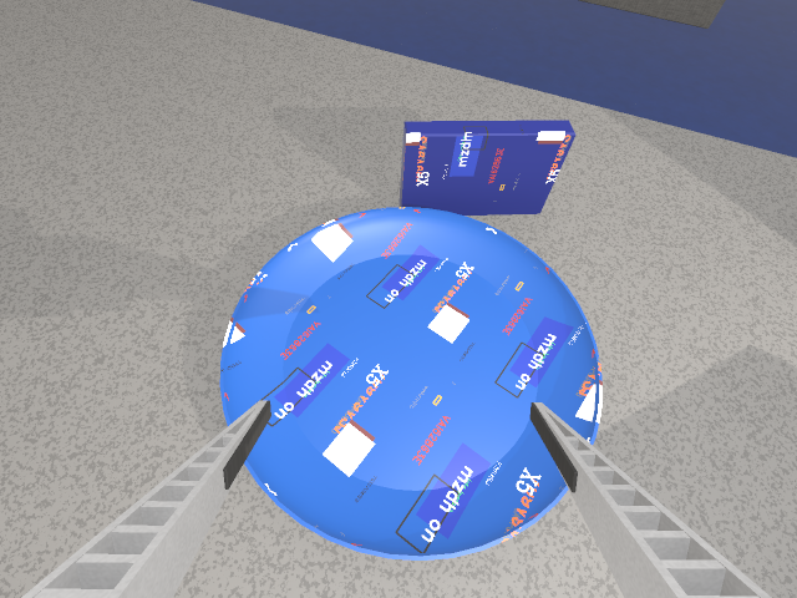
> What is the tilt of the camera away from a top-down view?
33 deg
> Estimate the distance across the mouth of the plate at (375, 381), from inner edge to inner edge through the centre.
0.168 m
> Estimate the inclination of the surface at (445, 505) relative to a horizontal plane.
21 deg
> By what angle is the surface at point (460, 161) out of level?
90 deg
